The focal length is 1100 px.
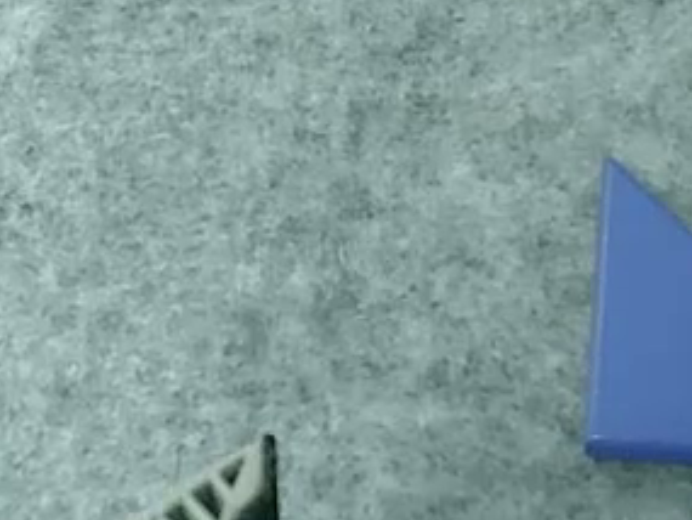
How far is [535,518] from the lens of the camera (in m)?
0.15

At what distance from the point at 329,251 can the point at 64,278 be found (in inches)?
1.71

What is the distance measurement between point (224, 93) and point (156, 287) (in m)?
0.03

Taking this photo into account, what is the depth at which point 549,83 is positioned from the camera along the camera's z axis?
6.63 inches

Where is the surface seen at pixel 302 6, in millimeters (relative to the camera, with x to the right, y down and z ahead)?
(-7, -42, 183)

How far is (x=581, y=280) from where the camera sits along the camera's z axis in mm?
156

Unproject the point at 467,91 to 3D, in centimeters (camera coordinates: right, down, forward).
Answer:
(1.9, -2.6, 17.1)

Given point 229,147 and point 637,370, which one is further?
point 229,147

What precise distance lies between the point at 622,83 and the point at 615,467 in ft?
0.19

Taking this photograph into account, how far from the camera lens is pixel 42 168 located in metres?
0.18

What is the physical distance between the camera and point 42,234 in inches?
7.05

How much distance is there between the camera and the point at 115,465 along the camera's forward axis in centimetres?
16.3

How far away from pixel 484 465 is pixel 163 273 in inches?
2.29

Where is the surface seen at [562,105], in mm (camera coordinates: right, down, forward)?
(33, -23, 167)

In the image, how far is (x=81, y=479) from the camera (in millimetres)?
164

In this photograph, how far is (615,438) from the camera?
5.42 inches

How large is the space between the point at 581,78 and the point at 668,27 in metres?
0.01

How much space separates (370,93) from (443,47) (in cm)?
1.4

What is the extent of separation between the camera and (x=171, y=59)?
0.607ft
